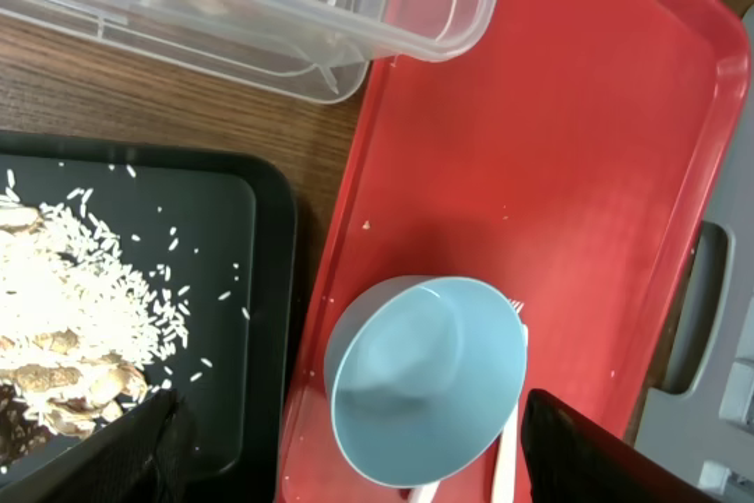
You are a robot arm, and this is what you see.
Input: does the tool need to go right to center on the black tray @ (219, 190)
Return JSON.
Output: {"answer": false}
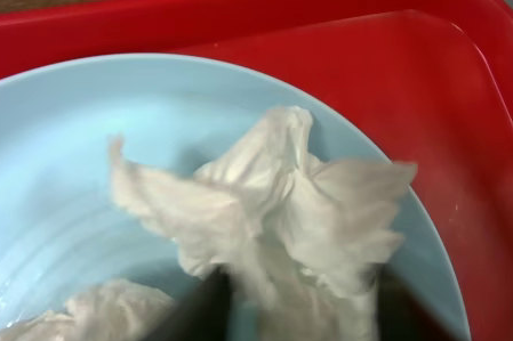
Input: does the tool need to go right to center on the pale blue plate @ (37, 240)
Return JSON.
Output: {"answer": false}
